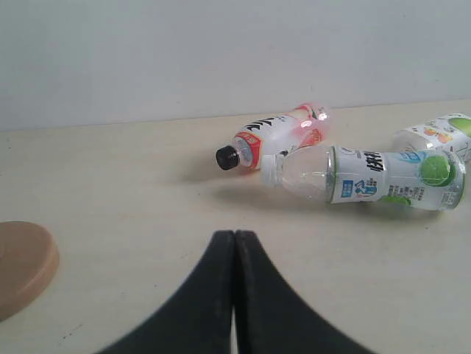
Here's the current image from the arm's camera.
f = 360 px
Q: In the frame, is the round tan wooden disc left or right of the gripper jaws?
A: Left
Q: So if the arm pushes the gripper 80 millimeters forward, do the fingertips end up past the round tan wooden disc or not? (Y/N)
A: N
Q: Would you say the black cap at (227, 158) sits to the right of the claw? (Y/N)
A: N
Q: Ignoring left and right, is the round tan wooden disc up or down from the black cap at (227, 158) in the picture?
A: Down
